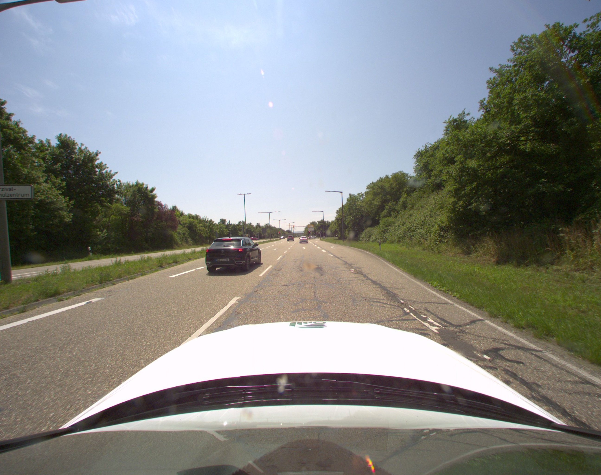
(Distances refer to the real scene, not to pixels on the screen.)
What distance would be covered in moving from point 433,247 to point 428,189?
1739cm

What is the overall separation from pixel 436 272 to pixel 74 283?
11509 mm

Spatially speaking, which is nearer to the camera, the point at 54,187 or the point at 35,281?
the point at 35,281

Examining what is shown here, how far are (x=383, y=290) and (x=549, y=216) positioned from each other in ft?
36.2

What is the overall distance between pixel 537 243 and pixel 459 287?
6318 millimetres

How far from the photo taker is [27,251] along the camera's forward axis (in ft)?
64.0

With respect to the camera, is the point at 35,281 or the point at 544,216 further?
the point at 544,216

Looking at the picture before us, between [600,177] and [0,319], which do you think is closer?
[0,319]

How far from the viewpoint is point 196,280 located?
7975 mm

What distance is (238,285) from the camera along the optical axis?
22.5 ft

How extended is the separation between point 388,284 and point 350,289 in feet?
4.32

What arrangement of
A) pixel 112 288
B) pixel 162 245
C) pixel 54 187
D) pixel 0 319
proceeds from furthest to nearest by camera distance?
pixel 162 245 > pixel 54 187 > pixel 112 288 > pixel 0 319

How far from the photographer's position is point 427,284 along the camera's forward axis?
6696mm

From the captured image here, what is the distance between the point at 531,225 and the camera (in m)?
9.71

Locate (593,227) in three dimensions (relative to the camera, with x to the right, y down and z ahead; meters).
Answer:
(9.71, -0.29, 7.56)

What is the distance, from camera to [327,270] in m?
9.69

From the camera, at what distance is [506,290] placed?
5.21 metres

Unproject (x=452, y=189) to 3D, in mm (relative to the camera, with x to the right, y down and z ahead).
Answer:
(7885, -2439, 12024)

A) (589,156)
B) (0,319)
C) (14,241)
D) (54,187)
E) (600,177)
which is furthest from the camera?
(54,187)

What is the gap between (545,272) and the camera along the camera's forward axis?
7708mm

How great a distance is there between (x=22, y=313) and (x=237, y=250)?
18.1ft

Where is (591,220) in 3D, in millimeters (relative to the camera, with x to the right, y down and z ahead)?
(10011, -536, 7841)

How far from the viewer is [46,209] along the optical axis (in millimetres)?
22200
